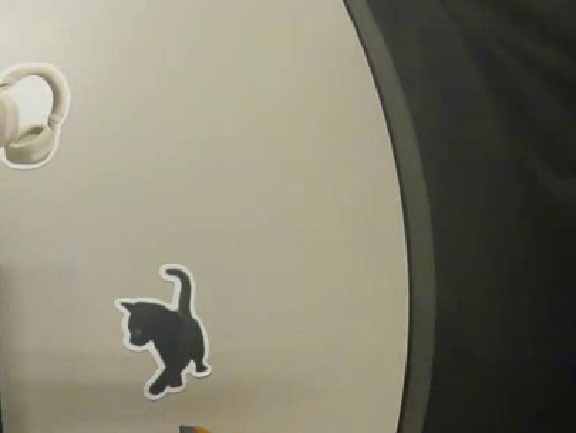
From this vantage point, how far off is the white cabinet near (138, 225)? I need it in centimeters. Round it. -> 19cm.
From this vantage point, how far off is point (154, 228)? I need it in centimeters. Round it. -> 20cm.
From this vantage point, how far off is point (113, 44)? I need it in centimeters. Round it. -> 21cm.
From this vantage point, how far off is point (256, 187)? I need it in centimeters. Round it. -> 22cm.
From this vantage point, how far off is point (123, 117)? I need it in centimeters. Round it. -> 20cm.
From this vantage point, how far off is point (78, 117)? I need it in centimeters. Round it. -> 19cm.
